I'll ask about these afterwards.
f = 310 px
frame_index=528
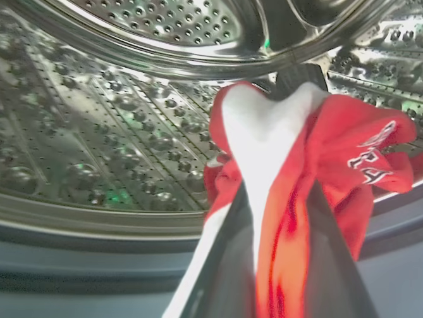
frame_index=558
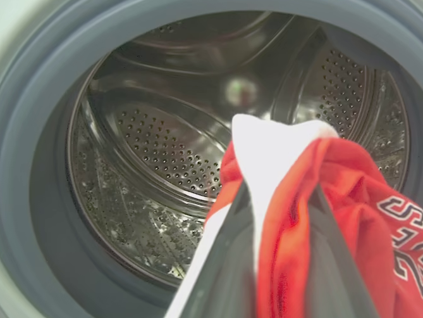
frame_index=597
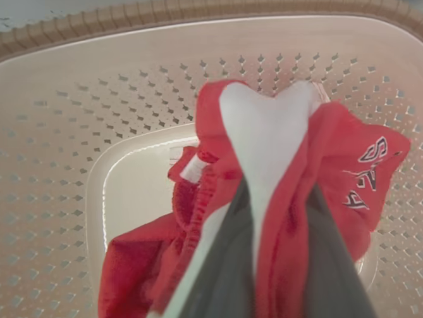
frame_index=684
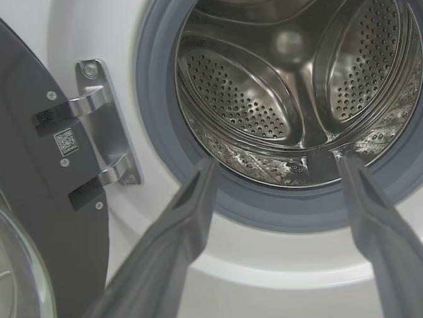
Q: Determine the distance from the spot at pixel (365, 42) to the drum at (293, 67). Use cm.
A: 16.5 centimeters.
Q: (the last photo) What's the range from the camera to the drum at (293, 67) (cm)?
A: 66.1 centimeters.
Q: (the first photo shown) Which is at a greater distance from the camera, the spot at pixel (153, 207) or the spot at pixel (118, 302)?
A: The spot at pixel (153, 207).
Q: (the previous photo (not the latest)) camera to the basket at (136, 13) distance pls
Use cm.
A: 16.4 centimeters.
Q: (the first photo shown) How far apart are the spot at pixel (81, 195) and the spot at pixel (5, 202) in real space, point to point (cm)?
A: 4.2 centimeters.
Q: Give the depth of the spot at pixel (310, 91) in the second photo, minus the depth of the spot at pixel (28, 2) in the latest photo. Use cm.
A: 26.7 centimeters.
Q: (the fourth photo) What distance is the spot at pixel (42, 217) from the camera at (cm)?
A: 29.3 centimeters.
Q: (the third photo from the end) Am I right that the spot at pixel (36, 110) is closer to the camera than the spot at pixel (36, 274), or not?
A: Yes.
